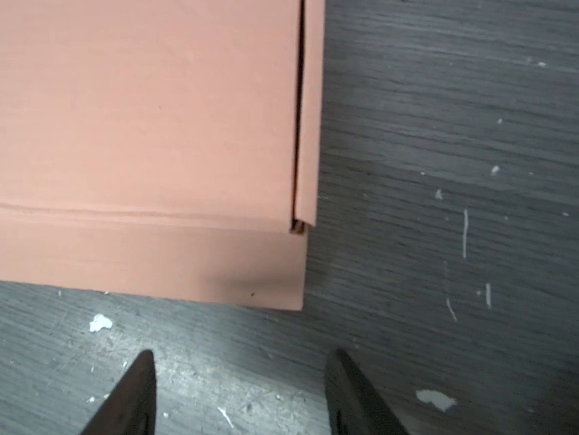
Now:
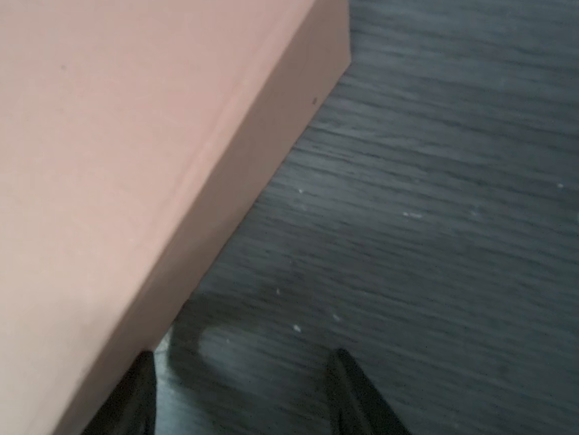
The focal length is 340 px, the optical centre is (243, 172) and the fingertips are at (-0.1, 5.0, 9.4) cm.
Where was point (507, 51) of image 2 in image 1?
[384, 82]
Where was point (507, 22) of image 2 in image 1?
[383, 63]
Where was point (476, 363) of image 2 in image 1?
[369, 300]
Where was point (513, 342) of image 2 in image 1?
[394, 284]
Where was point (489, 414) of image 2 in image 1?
[379, 337]
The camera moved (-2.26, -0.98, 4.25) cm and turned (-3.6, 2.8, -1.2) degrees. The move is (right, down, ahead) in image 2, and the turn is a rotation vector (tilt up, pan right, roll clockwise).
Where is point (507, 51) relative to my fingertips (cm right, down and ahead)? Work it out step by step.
In image 1: (384, 82)
Lens distortion: small
With the camera's turn undone = (384, 82) rotated by (3.6, -2.8, 1.2) degrees = (369, 64)
Disparity in x = 369 - 507 = -138 px
Pixels from centre = 369 - 243 = 126 px
Depth = (focal length * move right - pixels from centre * move ahead) / disparity = (340 * (-2.26) - 126 * 4.25) / (-138) = (-768.4 - 535.5) / (-138) = -1303.9 / (-138) = 9.4 cm
Right of the camera ~ 7.3 cm
Down from the camera ~ -3.2 cm
From the fingertips = (right, down, depth) - fingertips = (7.3, -3.2, 9.4) - (-0.1, 5.0, 9.4) = (7.4, -8.2, 0.0) cm
Would the fingertips close on that exact spot? no
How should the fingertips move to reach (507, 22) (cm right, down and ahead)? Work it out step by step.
In image 1: (383, 63)
Lens distortion: small
With the camera's turn undone = (383, 63) rotated by (3.6, -2.8, 1.2) degrees = (369, 44)
Disparity in x = 369 - 507 = -138 px
Pixels from centre = 369 - 243 = 126 px
Depth = (focal length * move right - pixels from centre * move ahead) / disparity = (340 * (-2.26) - 126 * 4.25) / (-138) = (-768.4 - 535.5) / (-138) = -1303.9 / (-138) = 9.4 cm
Right of the camera ~ 7.3 cm
Down from the camera ~ -3.9 cm
From the fingertips = (right, down, depth) - fingertips = (7.3, -3.9, 9.4) - (-0.1, 5.0, 9.4) = (7.4, -8.9, 0.0) cm
Would the fingertips close on that exact spot? no
